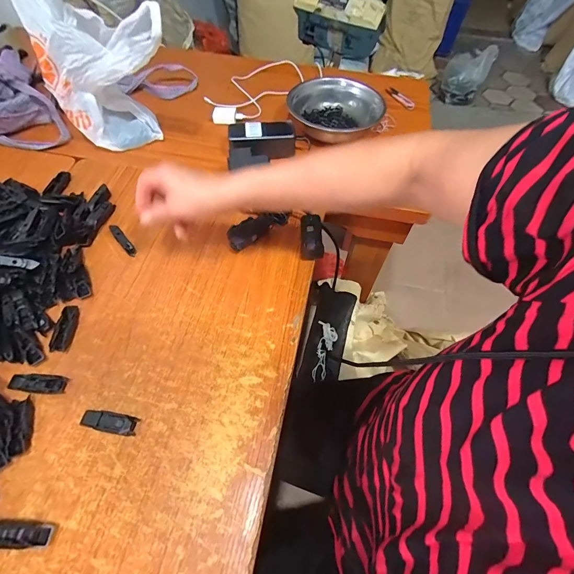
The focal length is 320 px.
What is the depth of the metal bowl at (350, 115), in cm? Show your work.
Endpoints: (288, 110), (386, 110)
True size: about 20.8 cm
Apparent size = 386 - 288 = 98 px
Depth = focal length * true size / apparent size = 320 * 20.8 / 98 = 67.9 cm
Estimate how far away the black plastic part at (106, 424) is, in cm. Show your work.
Endpoints: (82, 416), (135, 427)
True size: about 6.5 cm
Apparent size = sqrt((135 - 82)^2 + (427 - 416)^2) = 54 px
Depth = focal length * true size / apparent size = 320 * 6.5 / 54 = 38.5 cm
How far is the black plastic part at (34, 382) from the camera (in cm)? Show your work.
Endpoints: (9, 382), (67, 385)
True size: about 7.3 cm
Apparent size = sqrt((67 - 9)^2 + (385 - 382)^2) = 58 px
Depth = focal length * true size / apparent size = 320 * 7.3 / 58 = 40.3 cm
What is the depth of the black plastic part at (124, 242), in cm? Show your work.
Endpoints: (110, 225), (135, 255)
True size: about 6.4 cm
Apparent size = sqrt((135 - 110)^2 + (255 - 225)^2) = 39 px
Depth = focal length * true size / apparent size = 320 * 6.4 / 39 = 52.5 cm
